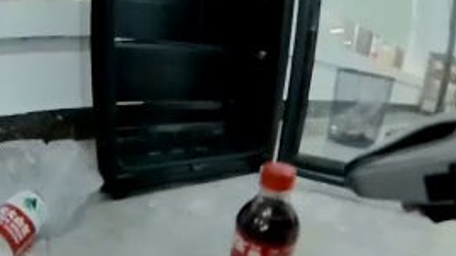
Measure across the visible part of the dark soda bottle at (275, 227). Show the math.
Physical size ≈ 5.3 cm
Edges: (236, 221), (298, 231)
Size in pixels = √((298 - 236)² + (231 - 221)²) = 63 px
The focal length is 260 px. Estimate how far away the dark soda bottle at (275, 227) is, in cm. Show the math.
Depth = focal length · physical size / size in pixels = 260 · 5.3 / 63 = 21.9 cm
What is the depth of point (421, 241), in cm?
35.8
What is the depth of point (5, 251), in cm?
24.5
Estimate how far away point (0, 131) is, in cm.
56.4
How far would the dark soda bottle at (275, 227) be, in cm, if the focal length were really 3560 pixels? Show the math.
Depth = focal length · physical size / size in pixels = 3560 · 5.3 / 63 = 299.5 cm
